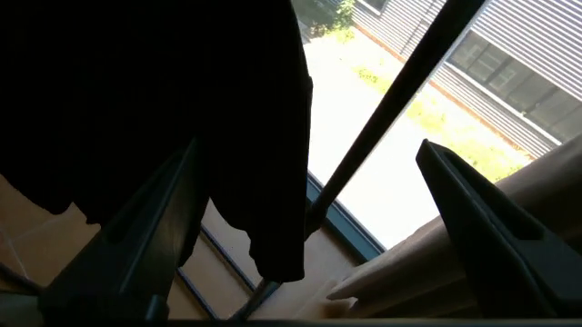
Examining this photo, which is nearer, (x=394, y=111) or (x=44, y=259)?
(x=394, y=111)

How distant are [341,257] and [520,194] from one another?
2.724ft

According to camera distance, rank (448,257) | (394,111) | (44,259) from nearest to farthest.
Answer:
(394,111), (448,257), (44,259)

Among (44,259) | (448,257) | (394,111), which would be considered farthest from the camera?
(44,259)

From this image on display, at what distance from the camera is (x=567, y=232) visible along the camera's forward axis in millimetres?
461

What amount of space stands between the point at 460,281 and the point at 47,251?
1237 millimetres

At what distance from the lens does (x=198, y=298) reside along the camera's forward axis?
0.998 m

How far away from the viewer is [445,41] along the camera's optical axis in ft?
0.639

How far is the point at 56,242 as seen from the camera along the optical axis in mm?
984

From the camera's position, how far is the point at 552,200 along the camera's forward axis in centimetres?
44.8

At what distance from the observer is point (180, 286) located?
101.1 centimetres

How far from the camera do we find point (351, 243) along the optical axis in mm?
1241

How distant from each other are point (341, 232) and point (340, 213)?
0.303 ft

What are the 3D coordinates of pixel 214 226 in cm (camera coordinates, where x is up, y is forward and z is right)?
(-24.4, 114.8, -29.9)

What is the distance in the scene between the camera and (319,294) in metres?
1.121

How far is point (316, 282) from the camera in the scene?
3.745ft

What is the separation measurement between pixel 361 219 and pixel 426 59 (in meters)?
1.166

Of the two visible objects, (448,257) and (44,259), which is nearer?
(448,257)

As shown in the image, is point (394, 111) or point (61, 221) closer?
point (394, 111)

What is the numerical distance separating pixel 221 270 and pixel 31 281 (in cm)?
58.1

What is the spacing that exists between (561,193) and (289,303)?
896 mm

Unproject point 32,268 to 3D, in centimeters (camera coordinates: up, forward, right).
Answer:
(-33.4, 92.7, -82.7)

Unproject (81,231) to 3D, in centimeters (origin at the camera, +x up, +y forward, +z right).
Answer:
(-23.6, 102.1, -73.6)
